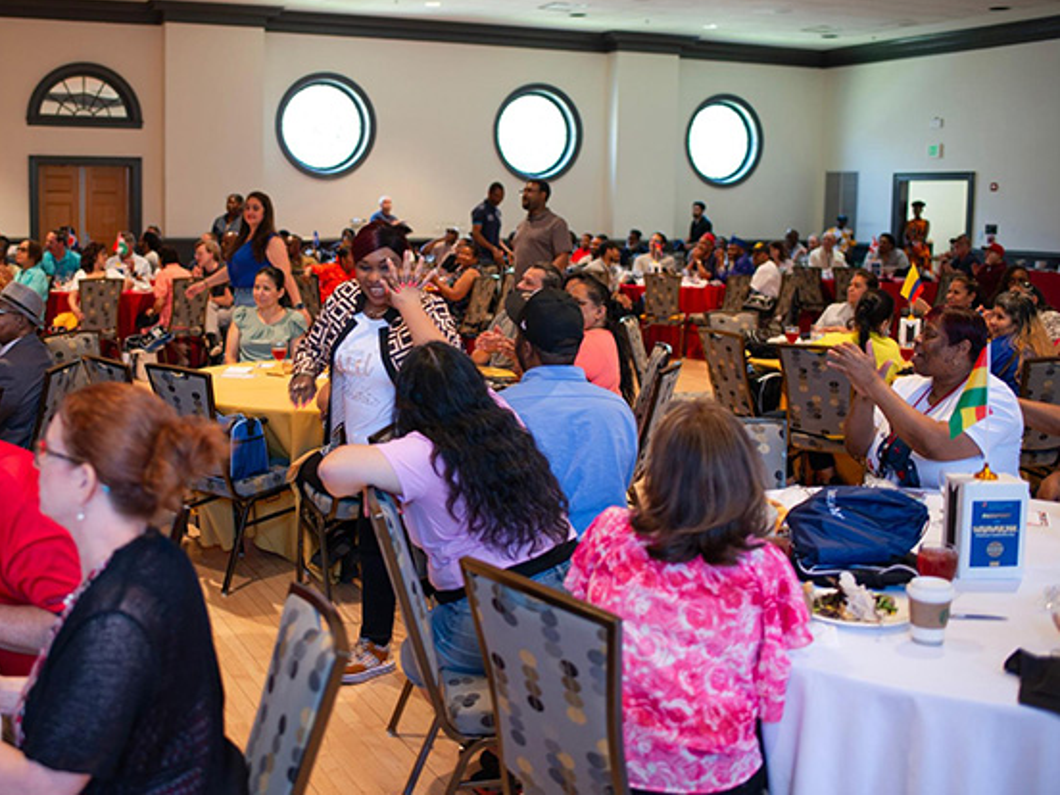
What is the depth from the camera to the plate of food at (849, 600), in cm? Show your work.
Opposite edges: (805, 596), (907, 603)
Actual size across the line of sight ≈ 22.2 cm
Size in the image = √((907 − 805)² + (603 − 596)²) = 102 px
Focal length ≈ 1220 px
Distance = focal length × actual size / size in the image = 1220 × 22.2 / 102 = 265.5 cm
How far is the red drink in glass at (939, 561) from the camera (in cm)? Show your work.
Opposite edges: (915, 563), (957, 563)
Actual size across the line of sight ≈ 9.6 cm
Size in the image = 957 − 915 = 42 px
Distance = focal length × actual size / size in the image = 1220 × 9.6 / 42 = 278.9 cm
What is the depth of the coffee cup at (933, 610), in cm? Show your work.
Opposite edges: (931, 576), (931, 645)
Actual size across the line of sight ≈ 14.1 cm
Size in the image = 645 − 576 = 69 px
Distance = focal length × actual size / size in the image = 1220 × 14.1 / 69 = 249.3 cm
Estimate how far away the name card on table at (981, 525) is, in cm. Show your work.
Opposite edges: (998, 475), (998, 590)
Actual size across the line of sight ≈ 27.2 cm
Size in the image = 590 − 475 = 115 px
Distance = focal length × actual size / size in the image = 1220 × 27.2 / 115 = 288.6 cm
